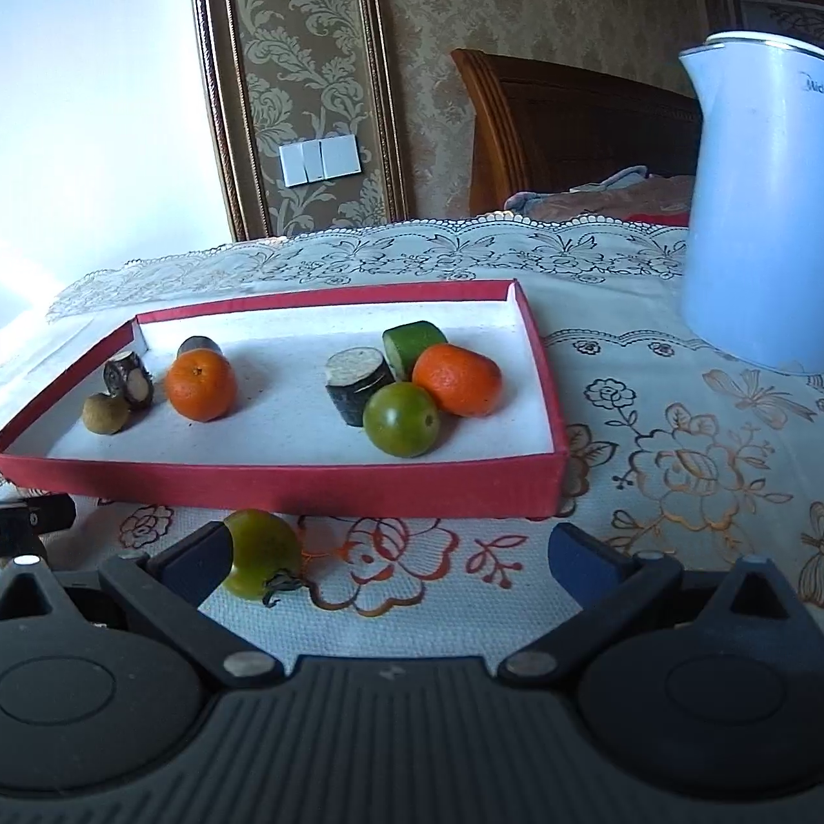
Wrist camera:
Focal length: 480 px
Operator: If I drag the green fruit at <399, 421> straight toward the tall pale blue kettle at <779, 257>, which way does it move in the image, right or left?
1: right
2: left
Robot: 1
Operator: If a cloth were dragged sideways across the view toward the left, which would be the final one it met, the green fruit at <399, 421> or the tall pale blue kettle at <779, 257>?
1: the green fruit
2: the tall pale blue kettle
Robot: 1
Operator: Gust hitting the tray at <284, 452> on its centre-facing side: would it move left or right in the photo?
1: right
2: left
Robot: 2
